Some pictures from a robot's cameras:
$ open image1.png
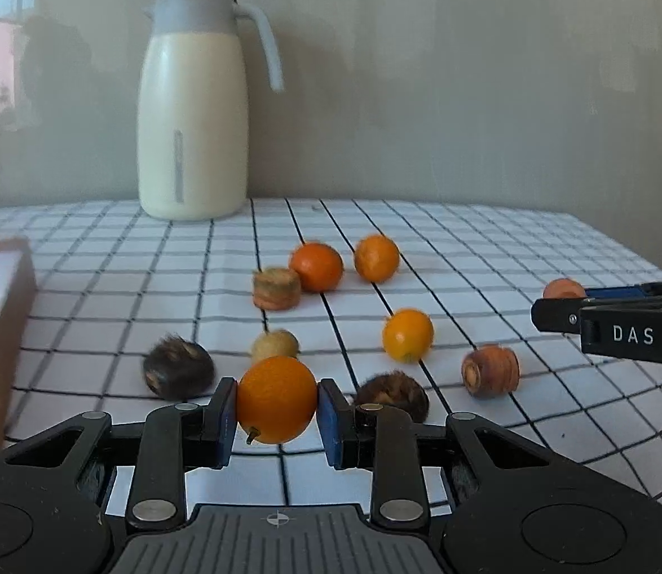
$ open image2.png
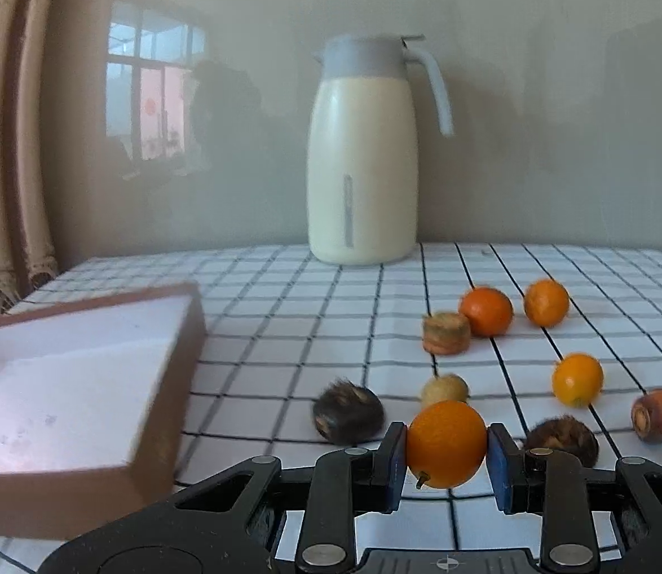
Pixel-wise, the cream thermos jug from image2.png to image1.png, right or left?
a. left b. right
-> a
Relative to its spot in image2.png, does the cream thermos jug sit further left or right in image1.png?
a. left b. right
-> a
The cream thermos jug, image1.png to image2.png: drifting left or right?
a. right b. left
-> a
